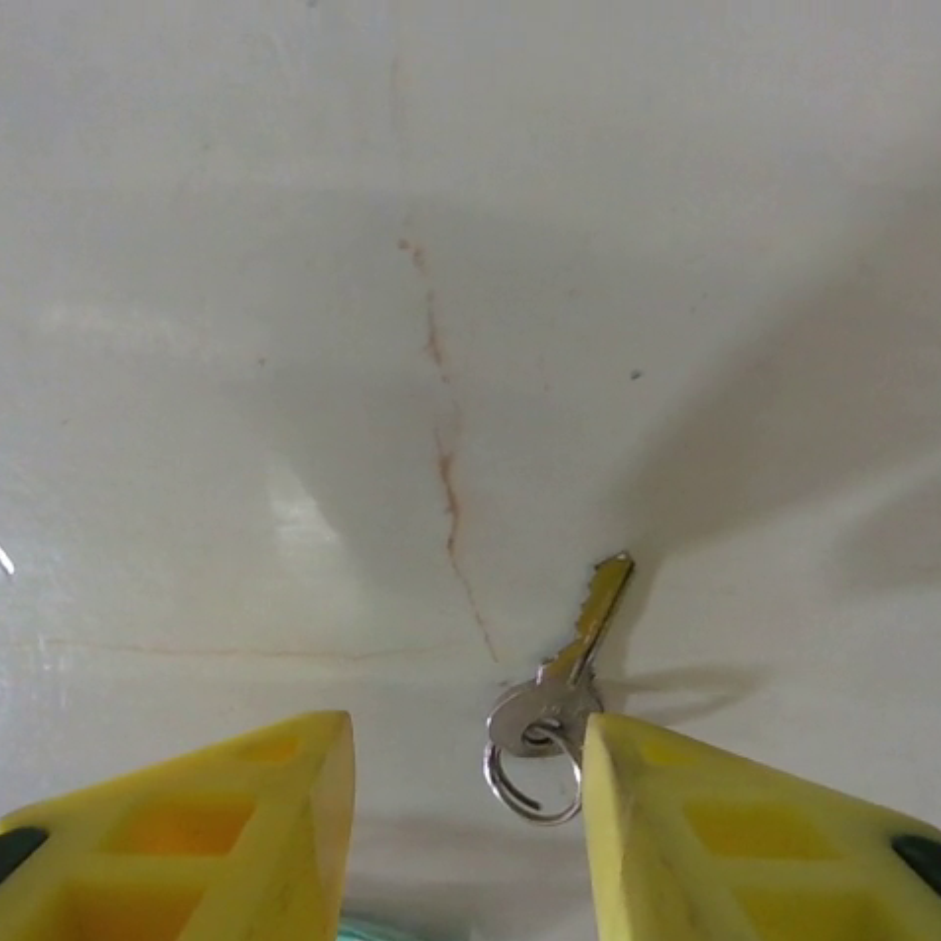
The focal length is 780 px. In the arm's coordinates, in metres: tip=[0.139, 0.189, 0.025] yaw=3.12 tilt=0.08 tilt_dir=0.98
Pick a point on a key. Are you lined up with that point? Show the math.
Key: at (563, 699)
Spot straight below the gripper: (474, 680)
Gap right in the picture ≈ 0.012 m
Gap up in the picture ≈ -0.002 m
Picture right, in the arm's axes = (cos(yaw), sin(yaw)) = (cos(3.12), sin(3.12)) = (-1.000, 0.022)
Picture up, in the arm's axes = (-sin(yaw), cos(yaw)) = (-0.022, -1.000)
Move = gap right × picture right + gap up × picture up = 0.012 × (-1.000, 0.022) + (-0.002) × (-0.022, -1.000) = (-0.012, 0.002) m
Target = tip + move = (0.139, 0.189) + (-0.012, 0.002) = (0.127, 0.191) m
Distance to move = √((-0.012)² + 0.002²) = 0.012 m
Lined up (within 0.02 m)? 0.012 < 0.02, so yes
